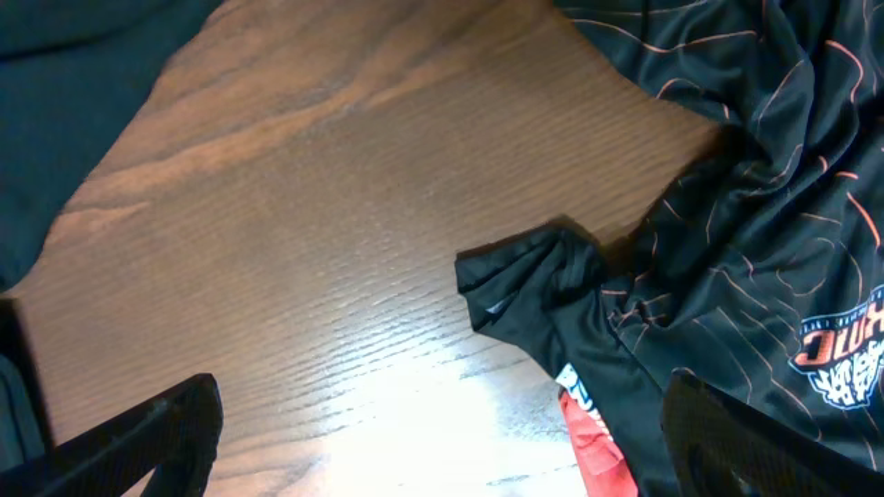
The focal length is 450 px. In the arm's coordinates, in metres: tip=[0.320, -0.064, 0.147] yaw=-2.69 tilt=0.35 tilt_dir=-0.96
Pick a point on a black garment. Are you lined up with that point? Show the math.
Black garment: pixel (87, 49)
Going straight down, the gripper lands at: (456, 284)
Error right in the picture: about -0.209 m
Error up in the picture: about 0.133 m
Picture right, in the arm's axes = (cos(yaw), sin(yaw)) = (cos(-2.69), sin(-2.69)) = (-0.900, -0.436)
Picture up, in the arm's axes = (-sin(yaw), cos(yaw)) = (0.436, -0.900)
Move = error right * picture right + error up * picture up = -0.209 * (-0.900, -0.436) + 0.133 * (0.436, -0.900) = (0.246, -0.029) m
New position = tip + move = (0.320, -0.064) + (0.246, -0.029) = (0.566, -0.093) m
Distance to move = sqrt(0.246^2 + (-0.029)^2) = 0.248 m
Lined up (within 0.02 m)? 0.248 >= 0.02, so no
